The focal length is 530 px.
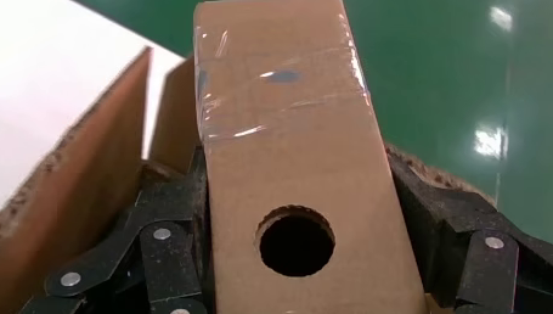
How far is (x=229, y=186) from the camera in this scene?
0.461 feet

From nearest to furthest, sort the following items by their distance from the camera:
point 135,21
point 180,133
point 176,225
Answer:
point 176,225 → point 180,133 → point 135,21

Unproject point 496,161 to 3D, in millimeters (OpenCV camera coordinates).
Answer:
(261, 5, 634)

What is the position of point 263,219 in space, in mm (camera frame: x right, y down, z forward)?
(-4, 16, 137)

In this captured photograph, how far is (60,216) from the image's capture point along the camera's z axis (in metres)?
0.340

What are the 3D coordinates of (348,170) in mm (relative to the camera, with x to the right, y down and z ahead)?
(19, 4, 143)

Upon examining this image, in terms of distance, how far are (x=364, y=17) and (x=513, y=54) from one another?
22.0 cm

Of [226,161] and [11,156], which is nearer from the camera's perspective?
[226,161]

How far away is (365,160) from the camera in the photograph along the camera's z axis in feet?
0.476

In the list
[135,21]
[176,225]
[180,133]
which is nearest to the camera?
[176,225]

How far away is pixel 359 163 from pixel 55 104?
459 mm

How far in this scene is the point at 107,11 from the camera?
610mm

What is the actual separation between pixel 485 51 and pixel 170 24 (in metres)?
0.425

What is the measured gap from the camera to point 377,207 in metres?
0.139

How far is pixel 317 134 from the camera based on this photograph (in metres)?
0.149

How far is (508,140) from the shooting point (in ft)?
2.157

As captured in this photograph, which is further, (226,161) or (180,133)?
(180,133)

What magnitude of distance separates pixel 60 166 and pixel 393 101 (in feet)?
1.434

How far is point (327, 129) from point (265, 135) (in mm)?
17

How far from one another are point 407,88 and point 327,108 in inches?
21.08

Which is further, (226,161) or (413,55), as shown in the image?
(413,55)

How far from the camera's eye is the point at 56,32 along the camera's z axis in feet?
1.887

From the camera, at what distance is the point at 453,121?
65.2cm
